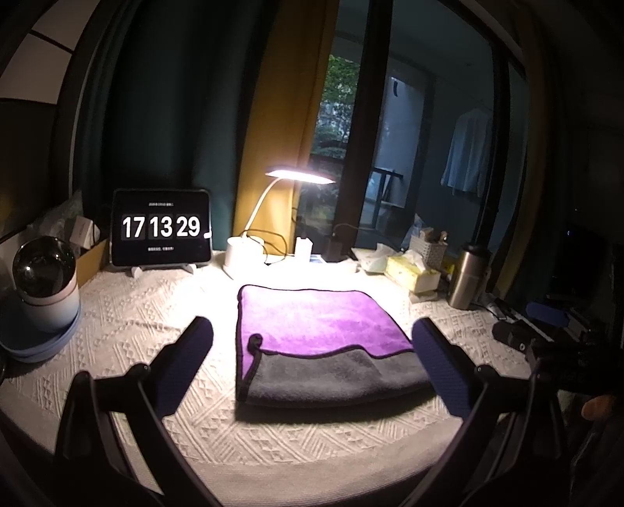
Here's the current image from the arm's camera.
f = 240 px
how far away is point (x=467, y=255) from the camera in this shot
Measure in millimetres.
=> approx. 490 millimetres
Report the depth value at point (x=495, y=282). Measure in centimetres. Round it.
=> approx. 100 centimetres
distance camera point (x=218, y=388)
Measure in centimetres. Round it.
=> approx. 24 centimetres
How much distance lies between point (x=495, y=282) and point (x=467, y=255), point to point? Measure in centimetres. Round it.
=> approx. 82 centimetres
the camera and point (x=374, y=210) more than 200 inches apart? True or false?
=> false
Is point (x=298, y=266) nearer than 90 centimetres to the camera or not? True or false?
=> true
